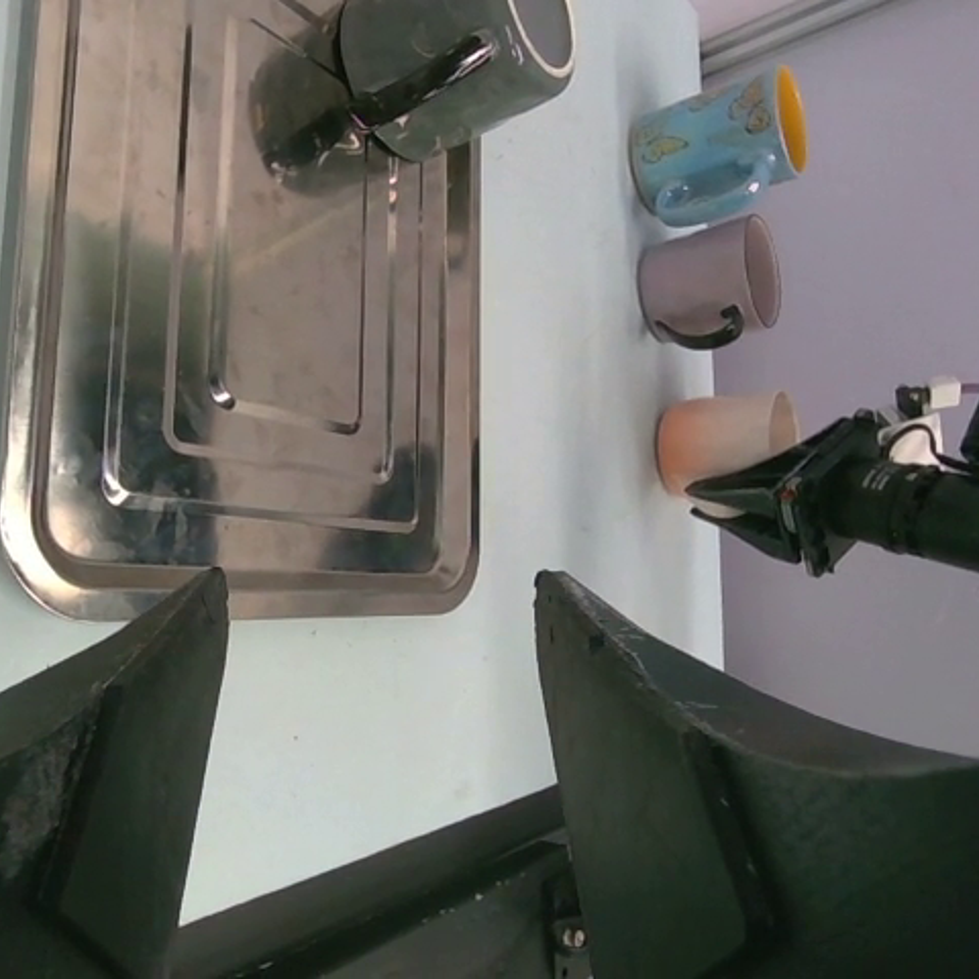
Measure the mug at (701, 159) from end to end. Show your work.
Physical size ≈ 13.7 cm
Edges: (635, 183), (804, 123)
Apparent size = √((804 − 635)² + (183 − 123)²) = 179 px
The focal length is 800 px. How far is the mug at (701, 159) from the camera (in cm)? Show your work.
Distance = focal length × physical size / apparent size = 800 × 13.7 / 179 = 61.2 cm
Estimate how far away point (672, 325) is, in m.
0.63
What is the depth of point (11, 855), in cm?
6.6
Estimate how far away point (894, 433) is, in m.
0.55
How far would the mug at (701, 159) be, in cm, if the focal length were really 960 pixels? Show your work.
Distance = focal length × physical size / apparent size = 960 × 13.7 / 179 = 73.5 cm
